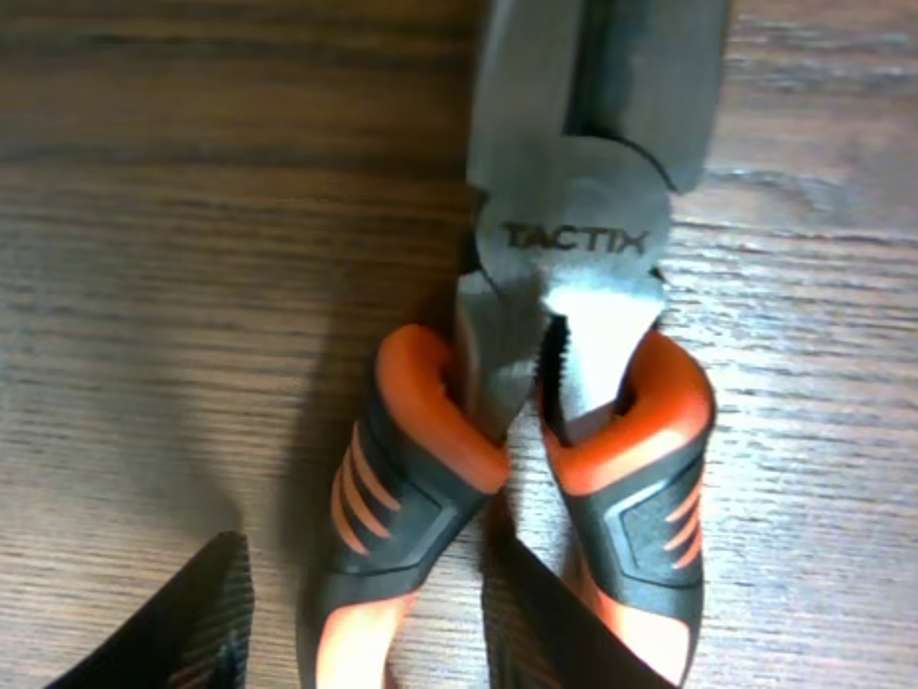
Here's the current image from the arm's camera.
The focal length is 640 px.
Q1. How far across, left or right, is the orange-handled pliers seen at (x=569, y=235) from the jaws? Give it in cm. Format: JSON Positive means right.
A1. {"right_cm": 1.8}

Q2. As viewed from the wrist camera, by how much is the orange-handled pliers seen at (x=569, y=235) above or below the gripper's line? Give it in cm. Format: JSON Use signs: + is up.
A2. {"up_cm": 5.6}

